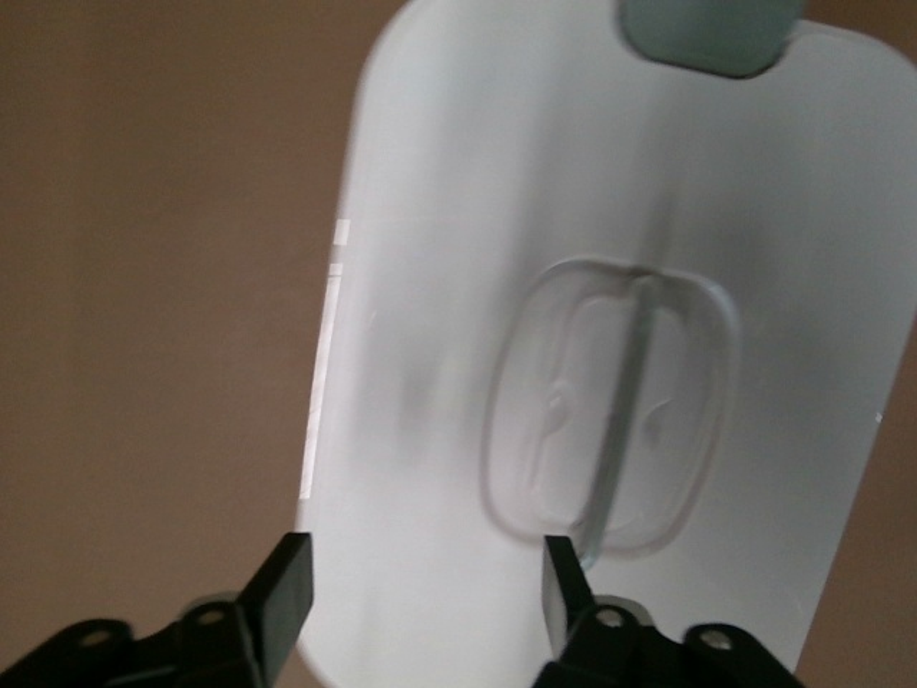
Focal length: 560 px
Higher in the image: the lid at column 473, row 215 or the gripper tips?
the lid at column 473, row 215
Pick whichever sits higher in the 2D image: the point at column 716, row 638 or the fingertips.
the fingertips
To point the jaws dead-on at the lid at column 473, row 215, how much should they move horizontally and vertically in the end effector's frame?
1.4 centimeters right, then 10.8 centimeters up
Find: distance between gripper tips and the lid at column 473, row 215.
about 12.2 centimeters
